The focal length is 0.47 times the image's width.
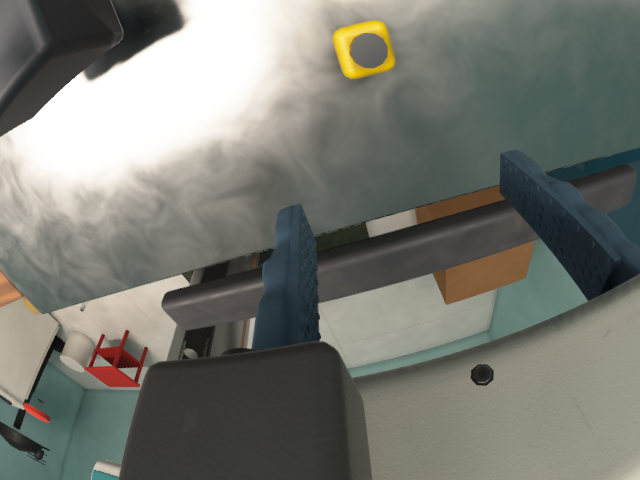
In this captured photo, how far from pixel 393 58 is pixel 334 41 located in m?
0.041

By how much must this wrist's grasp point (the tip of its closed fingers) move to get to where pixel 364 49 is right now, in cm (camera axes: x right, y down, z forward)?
(3.2, -10.9, 2.4)

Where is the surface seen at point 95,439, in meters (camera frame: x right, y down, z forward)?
(-2.573, 2.287, 2.255)

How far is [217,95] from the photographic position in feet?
0.686

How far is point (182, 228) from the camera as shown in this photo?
0.285 m

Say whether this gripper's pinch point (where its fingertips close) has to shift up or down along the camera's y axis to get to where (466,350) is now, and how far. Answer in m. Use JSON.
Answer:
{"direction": "down", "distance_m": 0.029}

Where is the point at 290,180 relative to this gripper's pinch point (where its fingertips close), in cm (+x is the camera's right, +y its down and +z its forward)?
(-2.1, -4.4, 12.4)

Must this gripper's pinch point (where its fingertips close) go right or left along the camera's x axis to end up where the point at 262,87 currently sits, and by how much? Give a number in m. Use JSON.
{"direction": "left", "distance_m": 0.039}

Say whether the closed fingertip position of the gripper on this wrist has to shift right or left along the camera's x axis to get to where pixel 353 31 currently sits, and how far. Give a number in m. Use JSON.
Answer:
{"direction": "right", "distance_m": 0.026}

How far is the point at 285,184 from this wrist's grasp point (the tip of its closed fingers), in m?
0.135

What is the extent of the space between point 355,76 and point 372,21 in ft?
0.133

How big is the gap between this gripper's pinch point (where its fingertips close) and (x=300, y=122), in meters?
0.126

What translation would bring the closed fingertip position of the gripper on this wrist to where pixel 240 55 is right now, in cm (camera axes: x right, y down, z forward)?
(-5.5, -12.9, 5.5)

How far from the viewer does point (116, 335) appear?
6.611 ft

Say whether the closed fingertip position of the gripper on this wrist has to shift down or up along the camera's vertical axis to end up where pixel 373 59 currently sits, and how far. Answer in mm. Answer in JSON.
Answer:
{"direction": "up", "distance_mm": 105}

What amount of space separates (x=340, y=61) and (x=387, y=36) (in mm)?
36

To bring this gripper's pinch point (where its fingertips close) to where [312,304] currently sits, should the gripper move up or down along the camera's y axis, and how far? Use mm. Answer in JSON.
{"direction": "down", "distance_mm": 30}

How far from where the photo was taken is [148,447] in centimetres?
2.8

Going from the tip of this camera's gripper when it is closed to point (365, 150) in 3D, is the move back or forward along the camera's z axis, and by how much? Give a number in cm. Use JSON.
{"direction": "forward", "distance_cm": 11.0}

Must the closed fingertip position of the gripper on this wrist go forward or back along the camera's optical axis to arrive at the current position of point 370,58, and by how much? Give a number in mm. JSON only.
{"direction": "forward", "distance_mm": 27}
